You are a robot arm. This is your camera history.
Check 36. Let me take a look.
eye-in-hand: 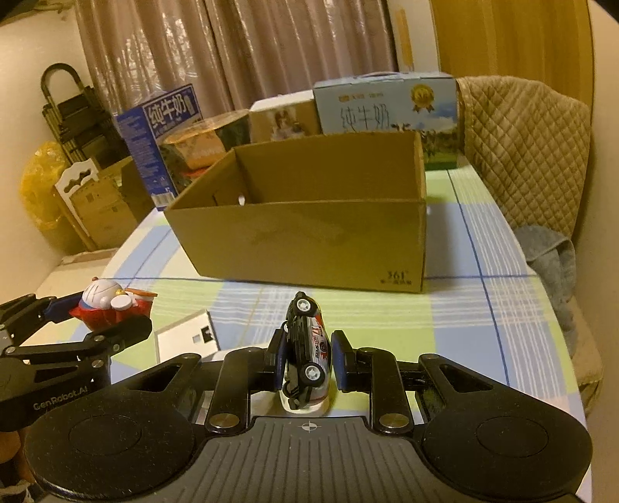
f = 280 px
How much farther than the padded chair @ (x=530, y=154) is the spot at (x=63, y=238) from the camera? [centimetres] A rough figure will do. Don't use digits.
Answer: Seventy-two centimetres.
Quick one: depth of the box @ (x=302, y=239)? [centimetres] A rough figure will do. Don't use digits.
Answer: Thirty-two centimetres.
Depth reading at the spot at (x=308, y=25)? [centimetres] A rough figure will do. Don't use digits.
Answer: One hundred five centimetres.
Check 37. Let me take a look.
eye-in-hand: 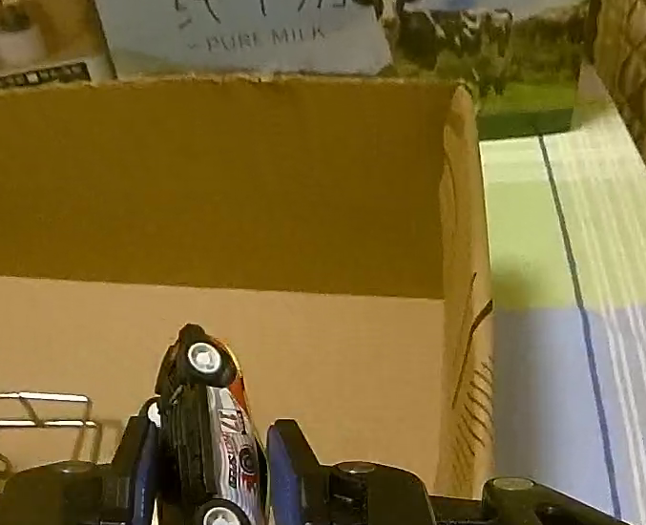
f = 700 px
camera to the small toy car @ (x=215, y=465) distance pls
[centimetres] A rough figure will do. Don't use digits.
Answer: Twelve centimetres.
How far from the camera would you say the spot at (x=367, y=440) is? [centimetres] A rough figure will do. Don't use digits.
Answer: Thirty-one centimetres.
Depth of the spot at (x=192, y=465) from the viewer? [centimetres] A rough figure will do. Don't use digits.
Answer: Twelve centimetres.
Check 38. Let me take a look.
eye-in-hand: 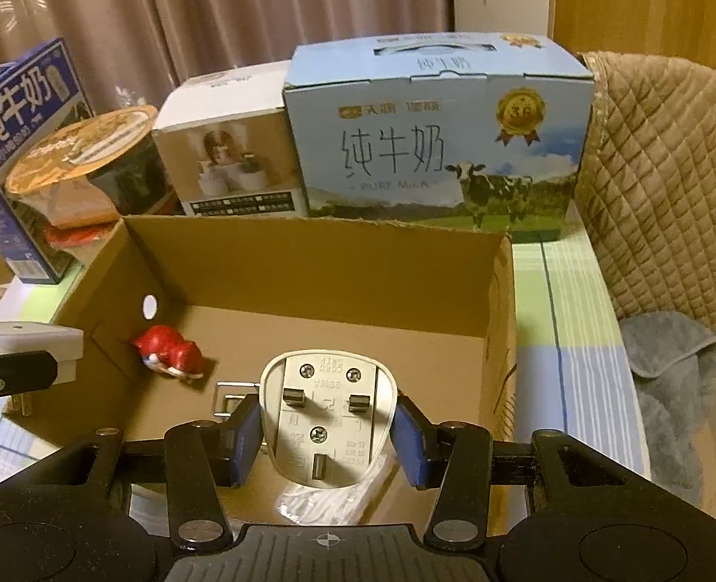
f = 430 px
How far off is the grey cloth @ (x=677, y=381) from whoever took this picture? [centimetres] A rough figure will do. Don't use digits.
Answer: Fifty-five centimetres.
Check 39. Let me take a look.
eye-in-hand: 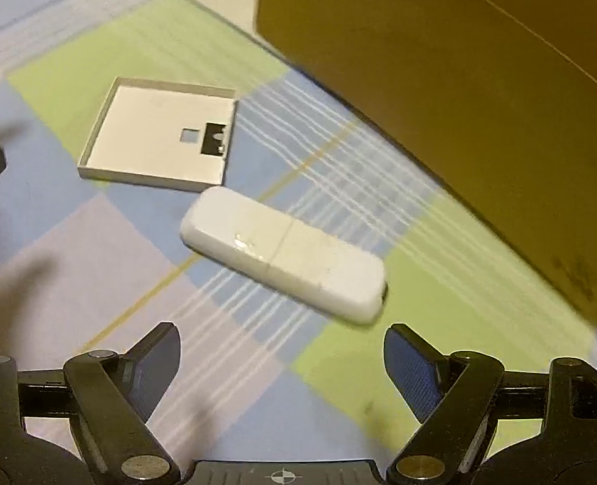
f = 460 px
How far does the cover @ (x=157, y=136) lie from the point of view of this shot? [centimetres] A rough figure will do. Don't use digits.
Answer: Twenty-eight centimetres.
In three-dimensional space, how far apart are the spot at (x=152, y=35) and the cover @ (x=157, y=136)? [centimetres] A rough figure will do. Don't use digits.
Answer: Twelve centimetres.
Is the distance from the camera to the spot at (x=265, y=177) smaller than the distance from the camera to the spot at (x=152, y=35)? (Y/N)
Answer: Y.
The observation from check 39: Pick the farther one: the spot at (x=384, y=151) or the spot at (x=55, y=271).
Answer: The spot at (x=384, y=151).
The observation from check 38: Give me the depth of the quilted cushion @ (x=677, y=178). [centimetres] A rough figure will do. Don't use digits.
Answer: Forty-five centimetres.
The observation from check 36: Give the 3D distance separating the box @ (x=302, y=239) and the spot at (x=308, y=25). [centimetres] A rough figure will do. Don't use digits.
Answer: One hundred thirty-seven centimetres.
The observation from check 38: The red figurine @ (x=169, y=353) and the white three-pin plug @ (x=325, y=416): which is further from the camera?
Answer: The red figurine.
